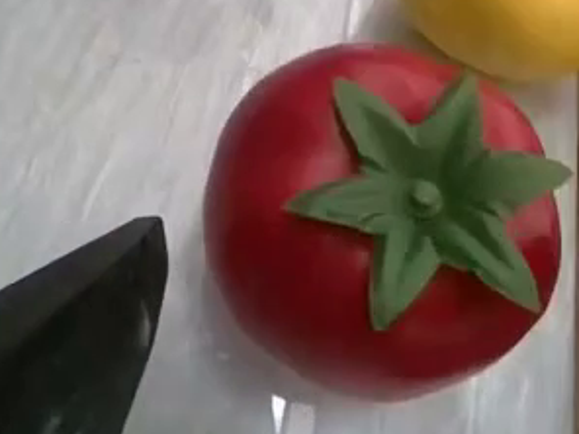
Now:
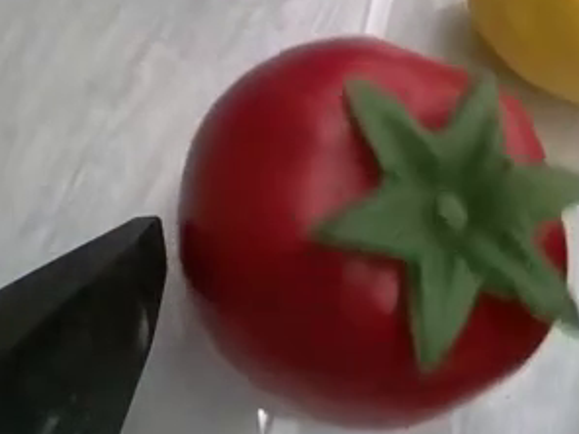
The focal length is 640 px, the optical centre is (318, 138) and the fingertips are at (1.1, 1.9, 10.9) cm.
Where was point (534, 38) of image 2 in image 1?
[452, 16]
